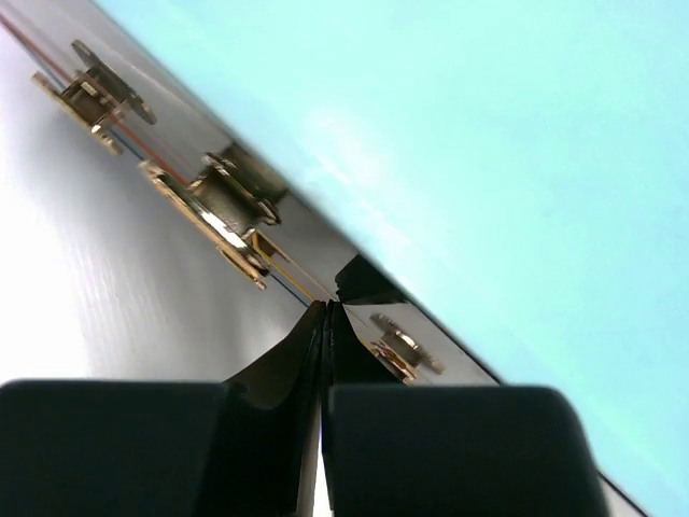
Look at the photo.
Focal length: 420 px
camera to pixel (x=275, y=355) distance pls
[centimeters] Reply in plain English.
Answer: The scene depth at pixel (x=275, y=355) is 9.4 cm.
Let me know the depth of pixel (x=419, y=198). [centimeters] Reply in plain English.
Answer: Along the camera's viewing axis, pixel (x=419, y=198) is 7.5 cm out.
Estimate the distance from the camera to pixel (x=235, y=43). [centimeters] Reply in plain English.
Answer: The range from the camera to pixel (x=235, y=43) is 7.0 cm.
Checking: how far is pixel (x=277, y=121) from my camera right now? [centimeters] Reply in plain English.
Answer: The distance between the lens and pixel (x=277, y=121) is 7.0 cm.
